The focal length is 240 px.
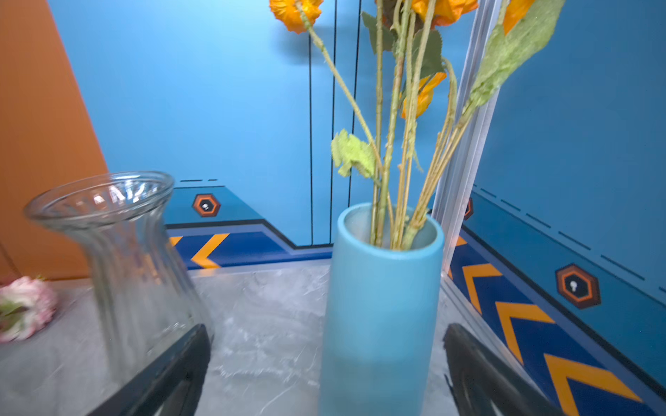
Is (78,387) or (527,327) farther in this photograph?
(527,327)

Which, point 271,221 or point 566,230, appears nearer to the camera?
point 566,230

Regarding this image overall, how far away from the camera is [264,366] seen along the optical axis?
29.6cm

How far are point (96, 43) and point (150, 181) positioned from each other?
23.1cm

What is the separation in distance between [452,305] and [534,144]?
25.1 centimetres

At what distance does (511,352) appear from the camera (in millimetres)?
378

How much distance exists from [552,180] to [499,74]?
23.5 cm

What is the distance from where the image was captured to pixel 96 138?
34.3 centimetres

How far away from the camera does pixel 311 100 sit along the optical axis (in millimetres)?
375

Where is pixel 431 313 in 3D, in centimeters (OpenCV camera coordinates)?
(6.4, 6.4, 15.9)

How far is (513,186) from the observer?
35.8cm

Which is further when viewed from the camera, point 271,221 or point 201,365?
point 271,221

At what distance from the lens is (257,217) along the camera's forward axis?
0.443 meters

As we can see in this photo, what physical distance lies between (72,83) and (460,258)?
683 mm

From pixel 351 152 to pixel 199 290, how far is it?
0.354m

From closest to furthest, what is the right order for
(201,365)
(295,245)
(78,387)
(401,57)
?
(201,365) < (401,57) < (78,387) < (295,245)

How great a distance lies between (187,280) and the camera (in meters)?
0.261

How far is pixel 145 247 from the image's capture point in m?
0.208

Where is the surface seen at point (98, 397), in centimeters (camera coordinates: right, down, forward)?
(-25.9, 19.5, 26.0)

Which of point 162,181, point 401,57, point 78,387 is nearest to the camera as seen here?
point 401,57

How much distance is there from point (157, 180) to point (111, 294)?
10.5cm

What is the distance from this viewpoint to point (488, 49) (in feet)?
0.506

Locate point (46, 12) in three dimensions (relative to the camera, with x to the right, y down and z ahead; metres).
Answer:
(-0.357, -0.229, 0.276)
